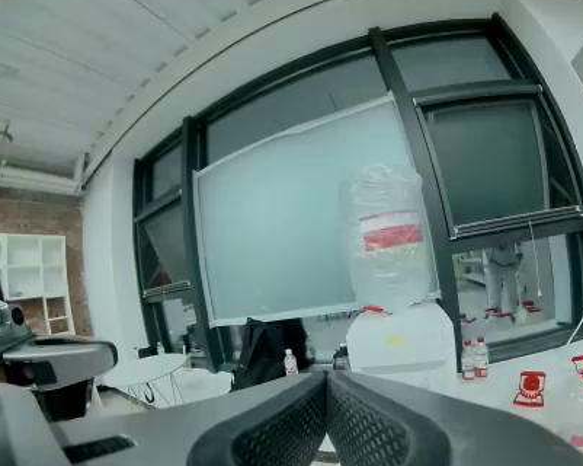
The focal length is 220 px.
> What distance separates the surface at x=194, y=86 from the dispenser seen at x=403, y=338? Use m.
2.43 m
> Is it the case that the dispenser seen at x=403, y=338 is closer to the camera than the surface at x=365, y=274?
yes
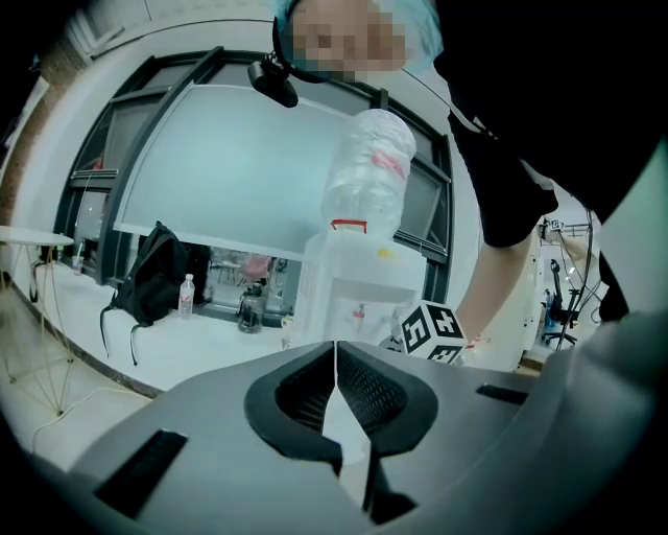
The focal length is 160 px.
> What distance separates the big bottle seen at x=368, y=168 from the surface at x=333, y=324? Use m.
0.46 m
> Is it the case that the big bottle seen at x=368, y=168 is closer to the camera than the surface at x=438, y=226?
yes
